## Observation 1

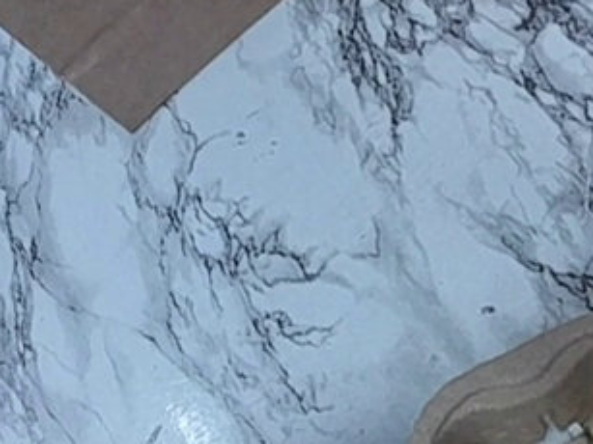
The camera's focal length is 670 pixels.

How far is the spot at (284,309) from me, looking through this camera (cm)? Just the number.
27.7

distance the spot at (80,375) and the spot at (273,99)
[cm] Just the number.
16.3

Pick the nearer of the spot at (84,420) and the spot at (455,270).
spot at (455,270)

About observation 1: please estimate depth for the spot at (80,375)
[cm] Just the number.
30.6

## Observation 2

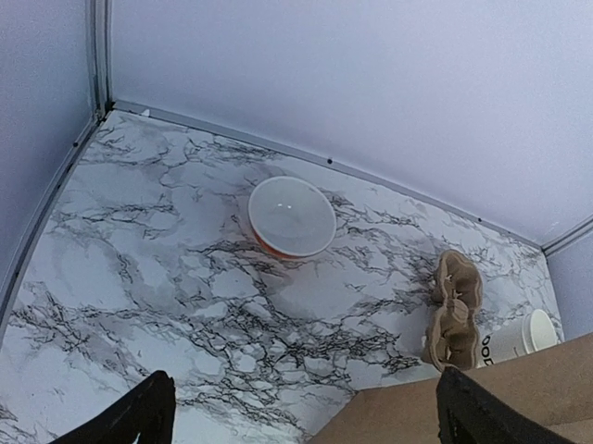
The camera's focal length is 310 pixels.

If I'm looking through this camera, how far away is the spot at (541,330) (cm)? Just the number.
37.1

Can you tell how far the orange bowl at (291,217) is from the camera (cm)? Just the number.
42.8

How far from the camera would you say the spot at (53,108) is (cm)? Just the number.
32.8

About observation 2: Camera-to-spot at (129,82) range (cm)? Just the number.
44.0

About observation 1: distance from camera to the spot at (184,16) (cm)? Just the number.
31.2

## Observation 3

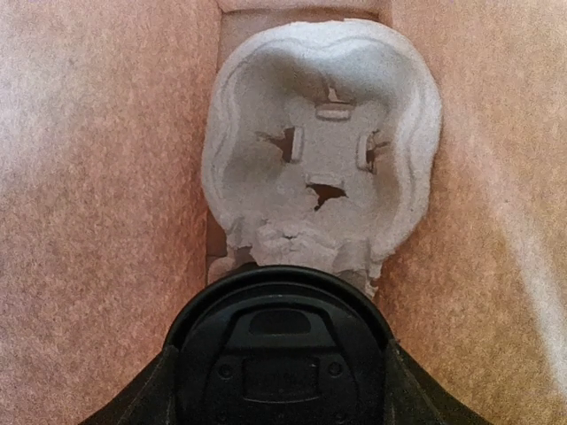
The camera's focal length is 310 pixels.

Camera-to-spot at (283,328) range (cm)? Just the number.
8.0

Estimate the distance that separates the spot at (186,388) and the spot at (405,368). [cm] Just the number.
5.9

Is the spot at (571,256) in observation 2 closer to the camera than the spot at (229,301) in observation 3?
no

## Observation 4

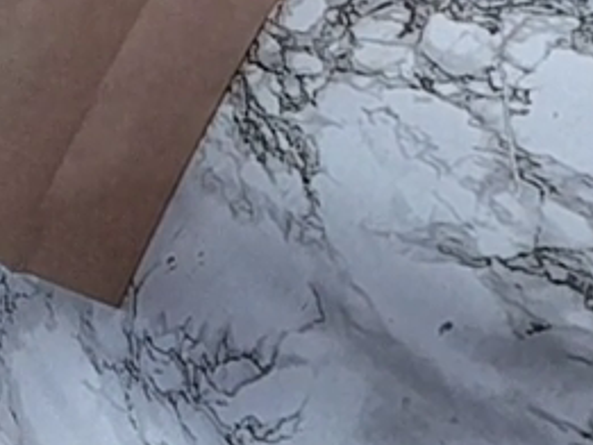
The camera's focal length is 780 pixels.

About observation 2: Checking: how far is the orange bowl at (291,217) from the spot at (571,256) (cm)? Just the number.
86.6

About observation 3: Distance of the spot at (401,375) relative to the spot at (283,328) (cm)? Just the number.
3.4

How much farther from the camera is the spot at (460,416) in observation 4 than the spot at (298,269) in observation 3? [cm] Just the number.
14.7

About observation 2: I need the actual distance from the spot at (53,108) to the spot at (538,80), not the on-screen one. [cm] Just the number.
74.8

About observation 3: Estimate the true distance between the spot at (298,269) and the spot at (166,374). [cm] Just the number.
4.8

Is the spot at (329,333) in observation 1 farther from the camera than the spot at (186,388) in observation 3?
yes

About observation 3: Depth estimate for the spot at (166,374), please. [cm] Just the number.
7.1

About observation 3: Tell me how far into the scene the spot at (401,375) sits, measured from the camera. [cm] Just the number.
6.5

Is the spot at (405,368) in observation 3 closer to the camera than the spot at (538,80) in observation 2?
yes

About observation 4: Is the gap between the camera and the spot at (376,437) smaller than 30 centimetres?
yes

